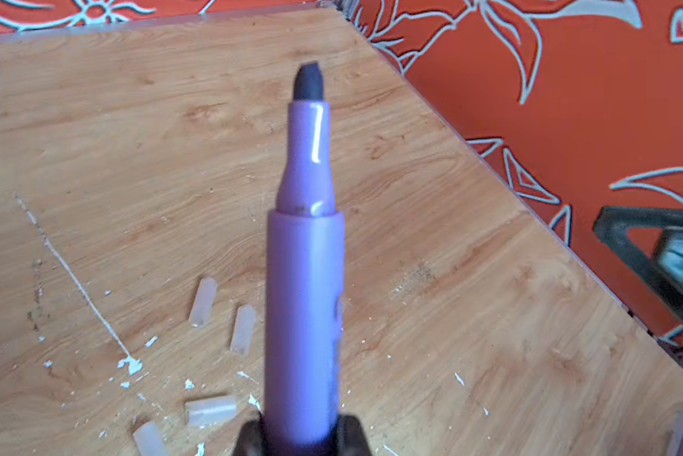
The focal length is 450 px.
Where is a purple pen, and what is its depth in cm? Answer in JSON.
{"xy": [305, 223], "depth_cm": 8.0}
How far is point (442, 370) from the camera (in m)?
0.434
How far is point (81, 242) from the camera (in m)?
0.387
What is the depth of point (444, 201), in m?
0.588
